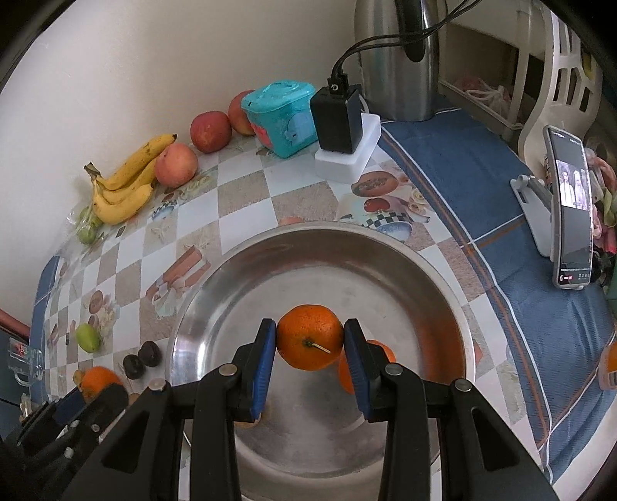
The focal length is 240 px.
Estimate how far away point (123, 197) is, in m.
0.325
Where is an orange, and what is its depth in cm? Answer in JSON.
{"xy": [309, 333], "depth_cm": 11.3}
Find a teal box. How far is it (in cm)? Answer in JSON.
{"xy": [277, 110], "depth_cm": 22.3}
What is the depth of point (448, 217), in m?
0.201
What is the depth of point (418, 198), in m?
0.218
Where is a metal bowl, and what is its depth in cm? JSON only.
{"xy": [311, 446], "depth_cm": 14.2}
